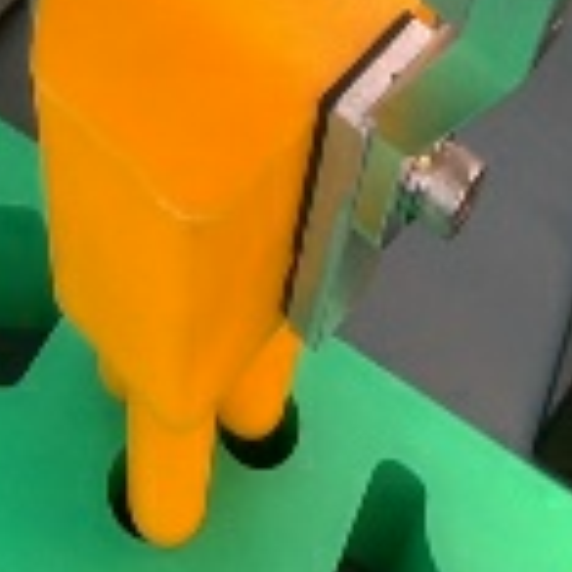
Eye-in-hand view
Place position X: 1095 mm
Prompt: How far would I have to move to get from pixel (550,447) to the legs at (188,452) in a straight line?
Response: 15.0 cm.

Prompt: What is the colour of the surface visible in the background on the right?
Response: Dark grey.

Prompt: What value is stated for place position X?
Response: The stated value for place position X is 1095 mm.

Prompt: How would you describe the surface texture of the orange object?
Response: The orange object has a smooth, plain surface.

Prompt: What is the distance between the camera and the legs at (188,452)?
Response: 15.6 cm.

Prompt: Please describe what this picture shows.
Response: The picture shows an orange block-like object with rounded prongs entering holes in a green part, with a metal plate and a green bracket at its side.

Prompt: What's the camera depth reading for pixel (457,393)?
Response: 27.7 cm.

